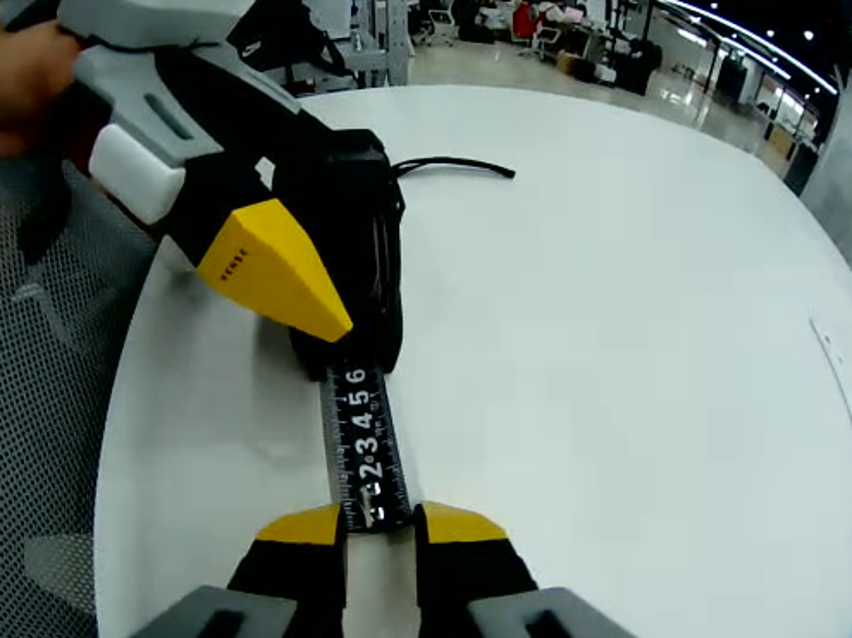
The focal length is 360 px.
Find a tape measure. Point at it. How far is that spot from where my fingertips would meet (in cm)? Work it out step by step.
Where the fingertips would meet: at (396, 499), depth ≈ 12.5 cm
Tape measure: at (362, 442), depth ≈ 13.1 cm
Ahead = object depth − fingertip depth = 13.1 − 12.5 = 0.6 cm
Right of the fingertips ≈ -1.3 cm
Down from the fingertips ≈ -2.1 cm
Straight-line distance = √(ahead² + right² + down²) = √(0.6² + (-1.3)² + (-2.1)²) = 2.5 cm
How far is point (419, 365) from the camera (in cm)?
16.1
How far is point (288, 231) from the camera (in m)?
0.102
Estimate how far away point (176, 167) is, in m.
0.081
